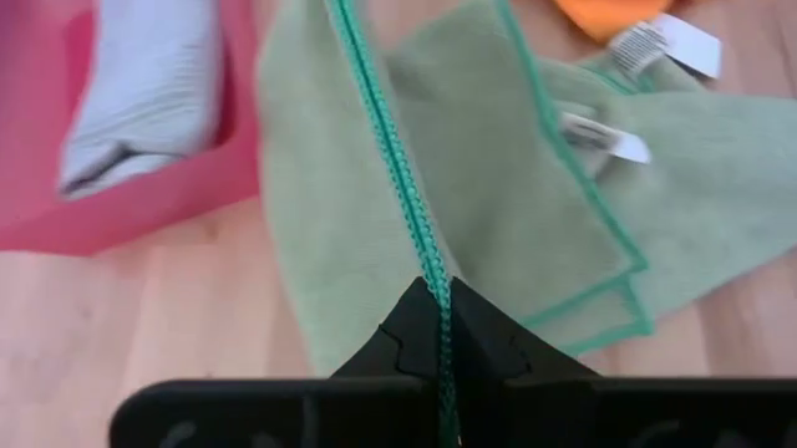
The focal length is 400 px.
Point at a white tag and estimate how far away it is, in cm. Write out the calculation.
Location: (590, 136)
Edges: (562, 127), (650, 154)
Size in pixels = sqrt((650 - 562)^2 + (154 - 127)^2) = 92 px
Real size ≈ 4.4 cm
Depth = focal length * real size / size in pixels = 400 * 4.4 / 92 = 19.1 cm
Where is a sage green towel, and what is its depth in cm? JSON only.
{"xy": [541, 247], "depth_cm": 20.1}
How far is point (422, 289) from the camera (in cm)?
9.6
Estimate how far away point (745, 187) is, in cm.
20.1
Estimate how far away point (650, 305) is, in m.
0.213
